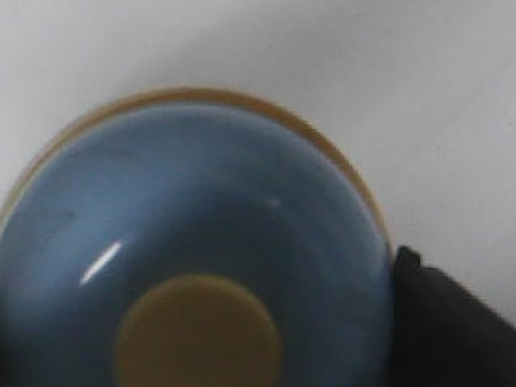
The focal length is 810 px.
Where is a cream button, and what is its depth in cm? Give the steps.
Pixel: (197, 359)
Opposite edges: (116, 360), (280, 360)
Size in pixels = 280 − 116 = 164 px
True size ≈ 1.9 cm
Depth = focal length × true size ÷ size in pixels = 810 × 1.9 ÷ 164 = 9.4 cm
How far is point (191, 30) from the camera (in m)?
0.21
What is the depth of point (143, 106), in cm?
10.8
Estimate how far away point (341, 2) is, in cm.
20.7
